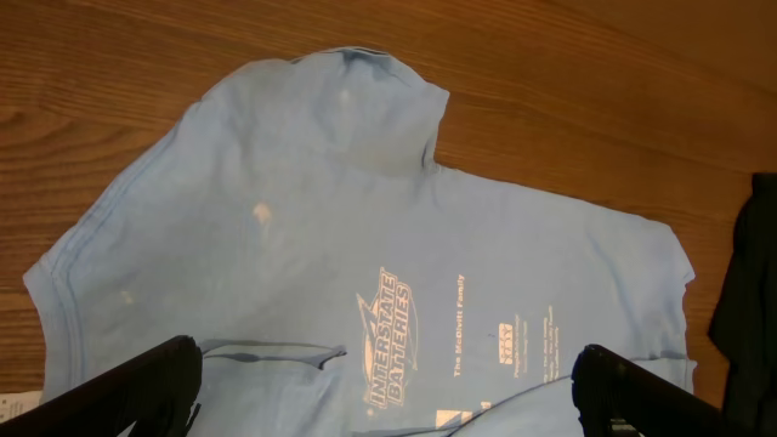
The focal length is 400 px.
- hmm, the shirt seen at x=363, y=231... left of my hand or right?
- left
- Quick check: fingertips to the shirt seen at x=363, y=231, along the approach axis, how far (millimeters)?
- 251 mm
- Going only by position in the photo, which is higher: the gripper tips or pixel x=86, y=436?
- the gripper tips
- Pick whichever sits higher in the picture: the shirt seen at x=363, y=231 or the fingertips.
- the shirt seen at x=363, y=231
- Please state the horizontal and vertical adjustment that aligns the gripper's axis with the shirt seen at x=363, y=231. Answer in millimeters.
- 24 mm to the left; 98 mm down
